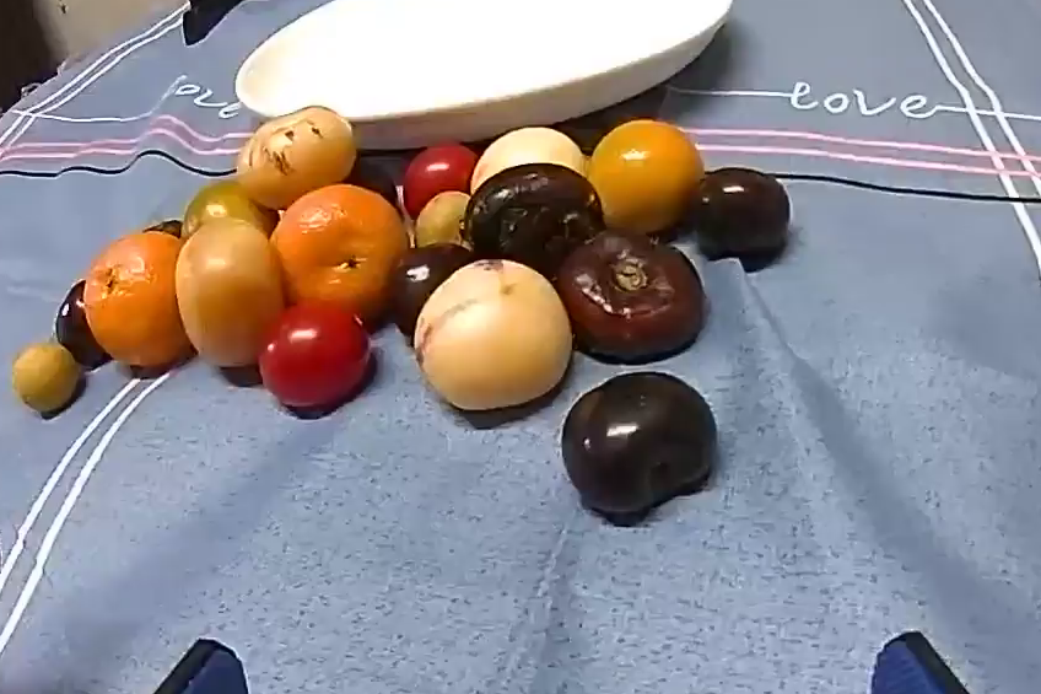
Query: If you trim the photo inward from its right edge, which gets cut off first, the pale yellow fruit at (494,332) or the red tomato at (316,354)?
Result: the pale yellow fruit
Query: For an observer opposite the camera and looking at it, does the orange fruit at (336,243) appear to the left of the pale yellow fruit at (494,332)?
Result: no
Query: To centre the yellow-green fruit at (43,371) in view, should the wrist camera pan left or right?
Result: left
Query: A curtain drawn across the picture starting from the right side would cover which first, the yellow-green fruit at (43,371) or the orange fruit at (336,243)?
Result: the orange fruit
